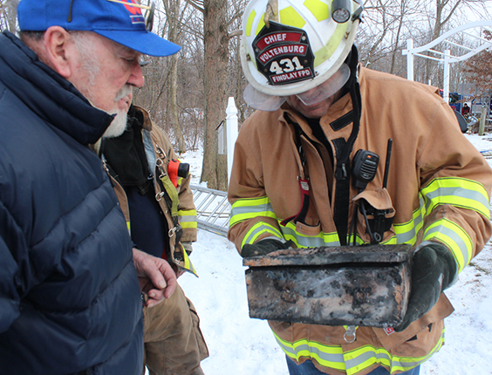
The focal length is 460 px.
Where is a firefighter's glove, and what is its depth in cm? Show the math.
Location: (428, 279)
Edge pixels: (399, 331), (442, 245)
Size in the image = sqrt((442 - 399)^2 + (331 - 245)^2) = 96 px
Real size ≈ 17.7 cm
Distance from the camera = focal length * real size / size in the image = 460 * 17.7 / 96 = 84.8 cm
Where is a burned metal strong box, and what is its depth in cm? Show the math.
Location: (331, 285)
Edge pixels: (248, 287), (408, 283)
Size in the image = sqrt((408 - 248)^2 + (287 - 283)^2) = 160 px
Real size ≈ 29.9 cm
Distance from the camera = focal length * real size / size in the image = 460 * 29.9 / 160 = 86.0 cm
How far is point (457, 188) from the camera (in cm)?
90.2
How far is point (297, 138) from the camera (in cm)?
104.2
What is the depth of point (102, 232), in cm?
82.4
